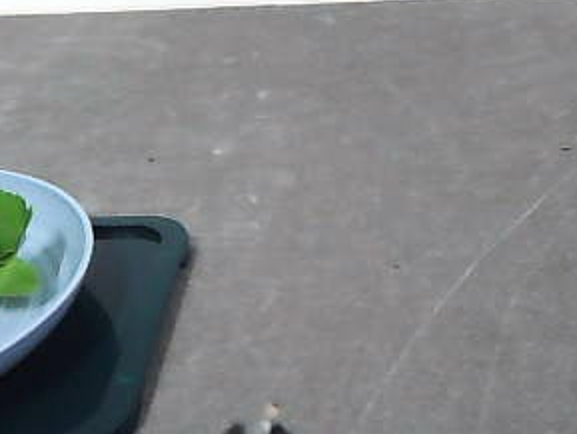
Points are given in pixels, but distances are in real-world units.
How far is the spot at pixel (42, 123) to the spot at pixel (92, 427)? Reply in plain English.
Close to 30.3cm.
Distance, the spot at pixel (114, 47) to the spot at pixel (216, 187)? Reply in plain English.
Somewhere around 25.8cm.
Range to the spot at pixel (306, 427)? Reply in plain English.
Close to 31.2cm.
